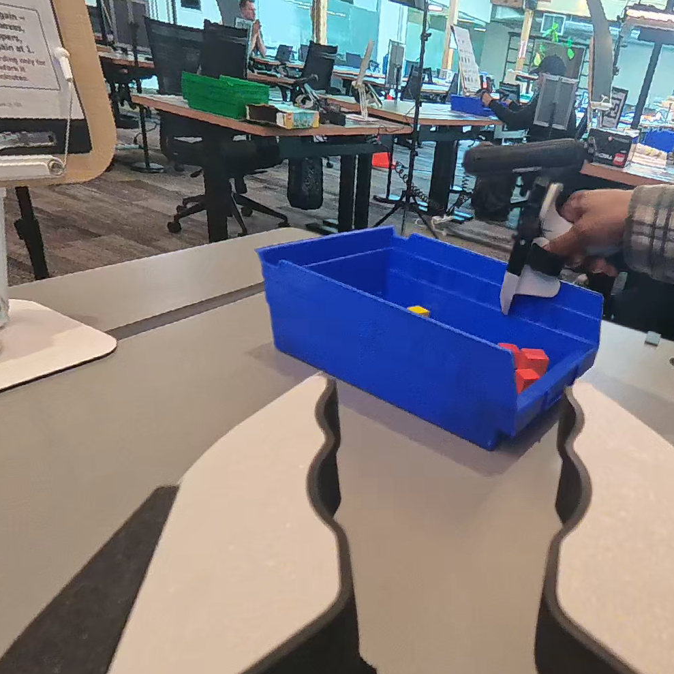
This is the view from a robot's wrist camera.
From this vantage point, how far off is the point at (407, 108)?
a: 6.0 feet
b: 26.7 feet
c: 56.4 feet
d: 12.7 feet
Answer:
d
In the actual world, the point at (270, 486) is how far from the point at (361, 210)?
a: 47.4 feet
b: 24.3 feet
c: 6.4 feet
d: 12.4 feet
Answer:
d
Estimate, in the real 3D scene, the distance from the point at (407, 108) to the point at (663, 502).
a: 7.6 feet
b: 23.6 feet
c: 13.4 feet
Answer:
c
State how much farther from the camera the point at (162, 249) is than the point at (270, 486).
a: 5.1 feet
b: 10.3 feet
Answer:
b
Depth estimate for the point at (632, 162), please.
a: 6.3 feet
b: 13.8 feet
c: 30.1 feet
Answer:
a
